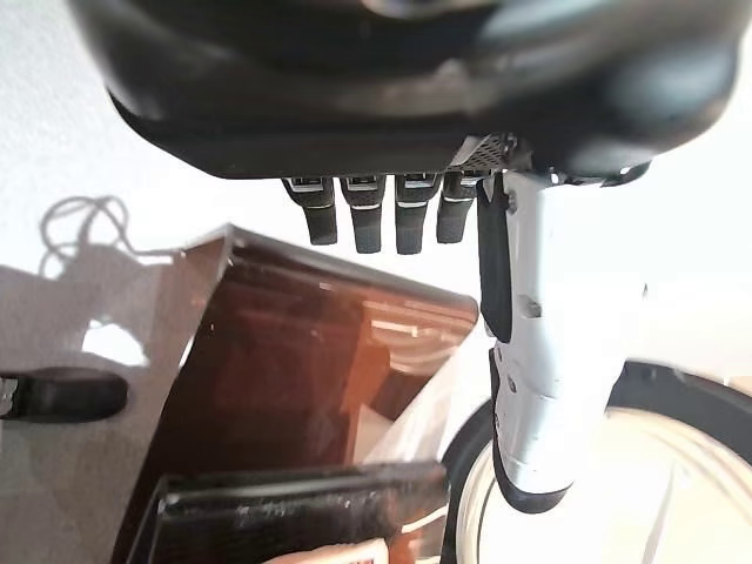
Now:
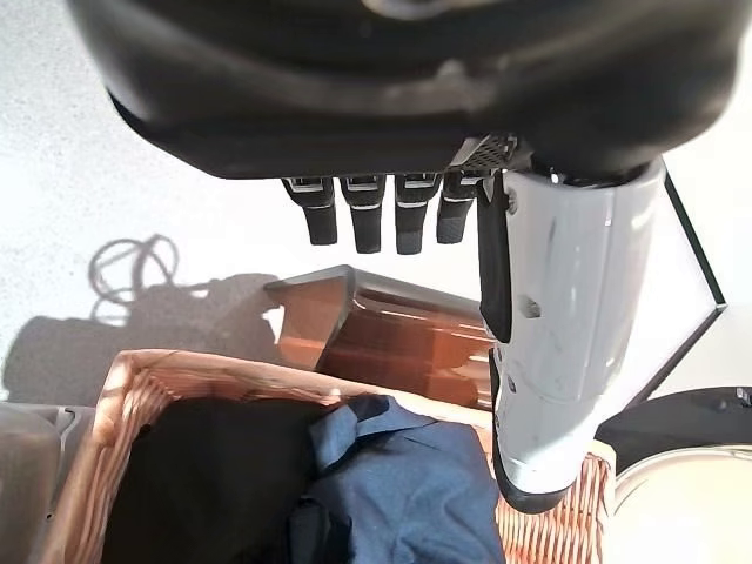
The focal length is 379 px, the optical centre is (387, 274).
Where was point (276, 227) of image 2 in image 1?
[198, 184]
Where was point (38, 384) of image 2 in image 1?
out of view
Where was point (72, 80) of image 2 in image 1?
out of view
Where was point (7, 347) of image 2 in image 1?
out of view
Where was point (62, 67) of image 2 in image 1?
out of view
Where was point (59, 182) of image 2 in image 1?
out of view
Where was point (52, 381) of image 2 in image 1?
out of view
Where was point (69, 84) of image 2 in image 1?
out of view
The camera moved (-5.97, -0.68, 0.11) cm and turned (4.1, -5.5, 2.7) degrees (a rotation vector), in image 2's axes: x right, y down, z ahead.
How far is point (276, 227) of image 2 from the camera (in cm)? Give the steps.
In image 1: (198, 184)
Lens distortion: small
Without the rotation = (198, 184) rotated by (-4.1, 5.5, -2.7) degrees = (240, 223)
Disparity in x = 240 - 276 = -36 px
Pixels from centre = 240 - 387 = -147 px
Depth = (focal length × move right - pixels from centre × move ahead) / disparity = (379 × (-5.97) - (-147) × 0.11) / (-36) = (-2262.63 - (-16.17)) / (-36) = -2246.46 / (-36) = 62.4 cm
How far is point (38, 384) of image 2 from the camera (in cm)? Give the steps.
In image 1: out of view, so can't triangulate
Estimated depth ≈ 45.3 cm
